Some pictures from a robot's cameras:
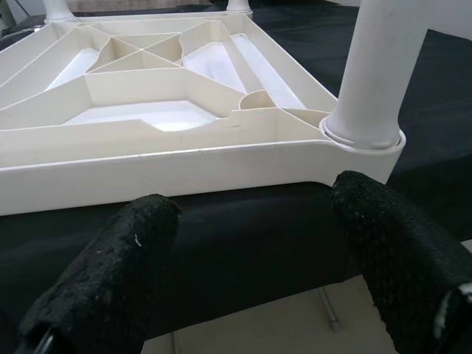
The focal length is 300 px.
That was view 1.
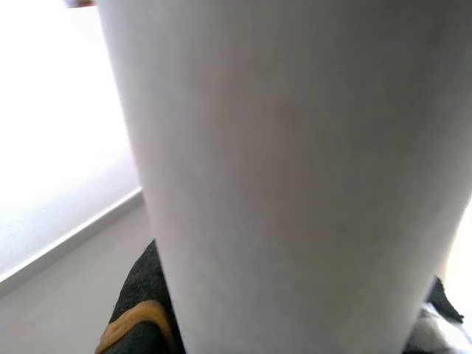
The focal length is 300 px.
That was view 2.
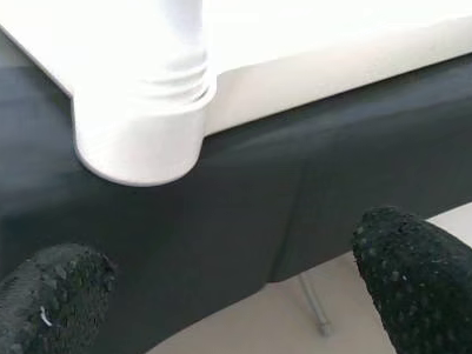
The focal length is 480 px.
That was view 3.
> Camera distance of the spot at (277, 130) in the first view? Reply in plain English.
Roughly 21.3 cm.
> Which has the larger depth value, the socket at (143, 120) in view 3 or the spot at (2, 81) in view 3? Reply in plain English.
It's the spot at (2, 81) in view 3.
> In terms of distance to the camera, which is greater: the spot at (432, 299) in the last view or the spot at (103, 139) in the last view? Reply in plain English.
The spot at (103, 139) in the last view is deeper.
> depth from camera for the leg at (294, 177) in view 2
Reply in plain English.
Maybe 5.0 cm.
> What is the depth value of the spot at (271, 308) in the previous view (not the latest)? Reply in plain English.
The camera is 6.1 cm from the spot at (271, 308) in the previous view (not the latest).
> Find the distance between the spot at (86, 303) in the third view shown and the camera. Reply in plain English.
That's 8.6 cm.
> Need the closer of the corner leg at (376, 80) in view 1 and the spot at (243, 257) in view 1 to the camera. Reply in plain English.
That would be the corner leg at (376, 80) in view 1.
